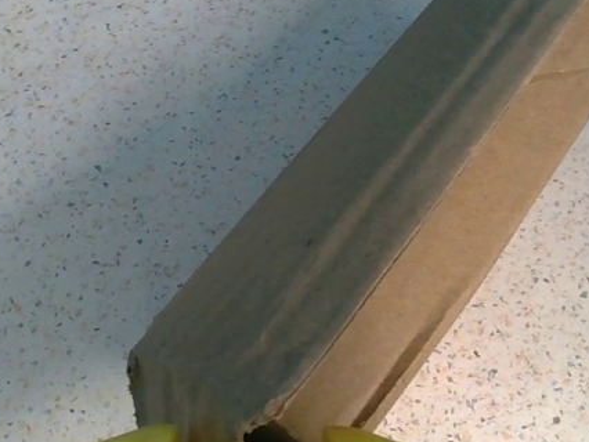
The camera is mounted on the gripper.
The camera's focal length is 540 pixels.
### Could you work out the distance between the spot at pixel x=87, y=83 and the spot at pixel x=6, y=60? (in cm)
5.5 cm.

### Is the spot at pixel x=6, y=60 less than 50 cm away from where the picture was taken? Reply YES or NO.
YES.

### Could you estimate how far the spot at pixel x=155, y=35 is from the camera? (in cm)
34.3 cm.

